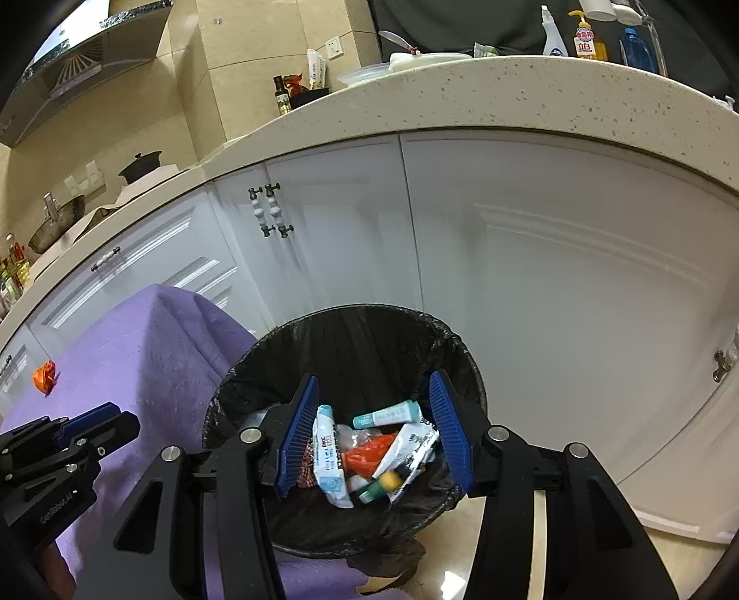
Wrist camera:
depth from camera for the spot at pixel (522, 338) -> 303 mm.
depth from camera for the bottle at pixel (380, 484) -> 269 mm.
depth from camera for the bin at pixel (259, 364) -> 318 mm.
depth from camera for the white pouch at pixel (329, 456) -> 283 mm.
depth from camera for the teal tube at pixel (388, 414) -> 334 mm.
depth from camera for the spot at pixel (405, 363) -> 335 mm.
